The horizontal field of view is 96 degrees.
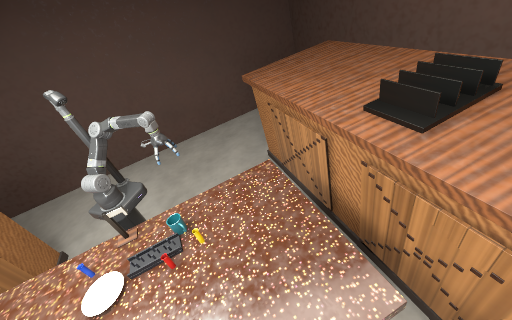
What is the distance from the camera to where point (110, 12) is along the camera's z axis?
270.1 cm

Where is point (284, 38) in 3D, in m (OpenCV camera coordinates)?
(0.456, -1.945, 3.698)

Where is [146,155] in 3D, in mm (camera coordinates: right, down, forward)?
(-1744, -72, 3677)

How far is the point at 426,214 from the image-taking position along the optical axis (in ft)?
3.203

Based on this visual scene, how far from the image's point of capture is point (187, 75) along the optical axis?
3367mm

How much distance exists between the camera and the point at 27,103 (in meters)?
2.782

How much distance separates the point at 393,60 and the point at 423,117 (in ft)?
2.867

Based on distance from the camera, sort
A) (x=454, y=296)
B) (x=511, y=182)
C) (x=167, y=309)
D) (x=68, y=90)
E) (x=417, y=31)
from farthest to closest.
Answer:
(x=68, y=90)
(x=417, y=31)
(x=454, y=296)
(x=167, y=309)
(x=511, y=182)

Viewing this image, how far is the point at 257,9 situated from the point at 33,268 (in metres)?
3.910

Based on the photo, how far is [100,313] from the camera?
3.258ft

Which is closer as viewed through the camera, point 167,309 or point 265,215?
point 167,309

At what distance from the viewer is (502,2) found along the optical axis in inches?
58.71

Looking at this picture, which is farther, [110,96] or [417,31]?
[110,96]

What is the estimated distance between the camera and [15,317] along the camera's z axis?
108.4cm

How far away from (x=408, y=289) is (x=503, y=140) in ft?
3.238

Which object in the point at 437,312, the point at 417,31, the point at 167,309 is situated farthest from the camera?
the point at 417,31

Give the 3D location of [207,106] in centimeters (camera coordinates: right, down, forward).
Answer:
(-77.9, -85.9, 370.7)

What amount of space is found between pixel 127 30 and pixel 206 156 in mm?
1829

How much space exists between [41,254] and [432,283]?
3.054m

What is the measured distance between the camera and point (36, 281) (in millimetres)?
1222

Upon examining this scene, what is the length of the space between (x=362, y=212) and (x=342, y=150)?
1.361 feet

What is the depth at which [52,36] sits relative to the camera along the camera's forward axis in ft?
8.519

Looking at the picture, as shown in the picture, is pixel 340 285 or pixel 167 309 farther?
pixel 167 309
